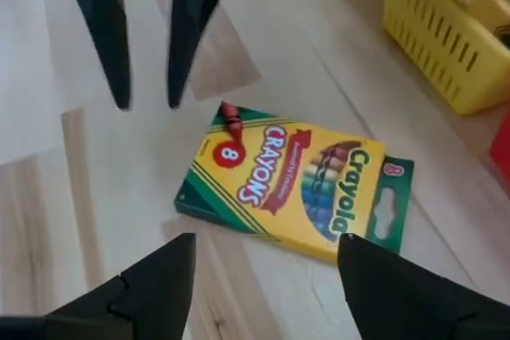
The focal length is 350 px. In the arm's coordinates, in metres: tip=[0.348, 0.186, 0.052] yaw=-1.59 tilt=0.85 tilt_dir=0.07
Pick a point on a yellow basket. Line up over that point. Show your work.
Yellow basket: pixel (470, 66)
Going straight down, the gripper lands at: (269, 288)
Offset right in the picture: about 0.111 m
Offset up in the picture: about 0.109 m
Picture right, in the arm's axes = (cos(yaw), sin(yaw)) = (cos(-1.59), sin(-1.59)) = (-0.019, -1.000)
Picture up, in the arm's axes = (-sin(yaw), cos(yaw)) = (1.000, -0.019)
Move = offset right * picture right + offset up * picture up = 0.111 * (-0.019, -1.000) + 0.109 * (1.000, -0.019) = (0.107, -0.113) m
Goal = tip + move = (0.348, 0.186) + (0.107, -0.113) = (0.455, 0.073) m
Length of the move = sqrt(0.107^2 + (-0.113)^2) = 0.156 m
Already lined up (within 0.02 m)? 0.156 >= 0.02, so no
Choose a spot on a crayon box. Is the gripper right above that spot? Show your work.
Crayon box: pixel (302, 185)
Going straight down, the gripper lands at: (269, 288)
Offset right in the picture: about 0.019 m
Offset up in the picture: about 0.051 m
Picture right, in the arm's axes = (cos(yaw), sin(yaw)) = (cos(-1.59), sin(-1.59)) = (-0.019, -1.000)
Picture up, in the arm's axes = (-sin(yaw), cos(yaw)) = (1.000, -0.019)
Move = offset right * picture right + offset up * picture up = 0.019 * (-0.019, -1.000) + 0.051 * (1.000, -0.019) = (0.051, -0.020) m
Goal = tip + move = (0.348, 0.186) + (0.051, -0.020) = (0.399, 0.166) m
Length of the move = sqrt(0.051^2 + (-0.020)^2) = 0.055 m
Lined up (within 0.02 m)? 0.055 >= 0.02, so no
